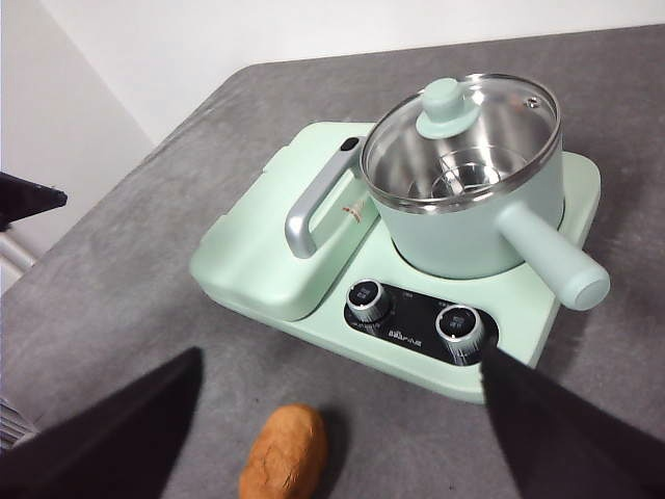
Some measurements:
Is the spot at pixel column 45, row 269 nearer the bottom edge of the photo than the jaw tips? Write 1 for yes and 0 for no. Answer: 0
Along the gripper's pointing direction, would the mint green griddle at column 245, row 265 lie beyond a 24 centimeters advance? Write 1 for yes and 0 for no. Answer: 1
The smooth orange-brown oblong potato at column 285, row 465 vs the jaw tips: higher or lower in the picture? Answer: lower
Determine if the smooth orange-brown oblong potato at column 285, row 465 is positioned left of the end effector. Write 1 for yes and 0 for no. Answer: 1
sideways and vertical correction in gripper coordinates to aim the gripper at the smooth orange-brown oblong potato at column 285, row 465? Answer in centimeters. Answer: left by 4.2 centimeters, down by 20.7 centimeters
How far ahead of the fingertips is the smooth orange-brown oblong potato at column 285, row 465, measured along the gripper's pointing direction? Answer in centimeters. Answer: about 16.6 centimeters
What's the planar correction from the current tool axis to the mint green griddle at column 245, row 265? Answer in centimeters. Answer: left by 9.3 centimeters, down by 10.9 centimeters
